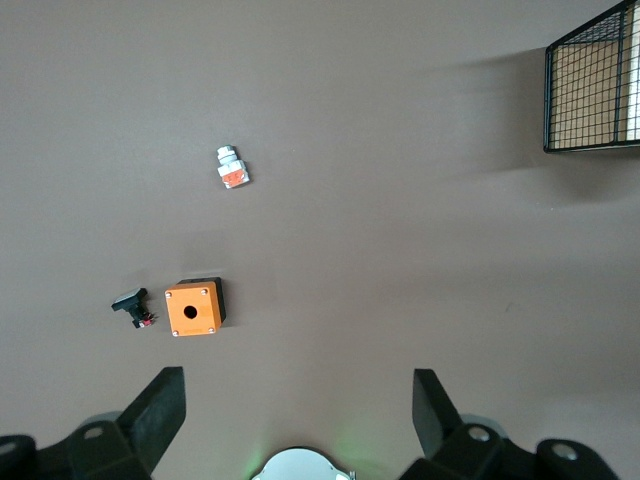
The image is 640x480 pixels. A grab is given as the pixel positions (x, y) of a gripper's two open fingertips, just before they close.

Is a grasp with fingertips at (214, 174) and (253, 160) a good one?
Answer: Yes

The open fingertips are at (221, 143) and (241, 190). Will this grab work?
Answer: Yes

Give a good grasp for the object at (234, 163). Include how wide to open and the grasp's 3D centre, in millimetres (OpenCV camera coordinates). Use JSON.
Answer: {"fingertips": [[217, 174], [249, 158]], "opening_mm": 58, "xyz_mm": [-144, -124, 619]}

